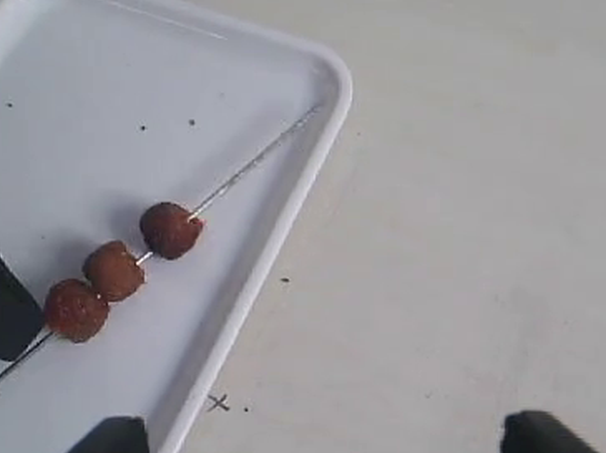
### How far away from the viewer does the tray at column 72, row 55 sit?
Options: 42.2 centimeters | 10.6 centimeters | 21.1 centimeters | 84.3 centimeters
42.2 centimeters

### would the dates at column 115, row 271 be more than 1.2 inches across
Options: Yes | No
No

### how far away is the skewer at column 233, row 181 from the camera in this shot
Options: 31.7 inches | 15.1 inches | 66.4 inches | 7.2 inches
15.1 inches

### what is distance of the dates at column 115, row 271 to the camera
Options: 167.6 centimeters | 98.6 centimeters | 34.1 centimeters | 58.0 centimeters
34.1 centimeters

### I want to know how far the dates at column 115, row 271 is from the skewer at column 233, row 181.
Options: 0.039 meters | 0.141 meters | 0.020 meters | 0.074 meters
0.074 meters

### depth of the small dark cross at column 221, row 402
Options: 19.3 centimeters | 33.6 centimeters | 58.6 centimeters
33.6 centimeters

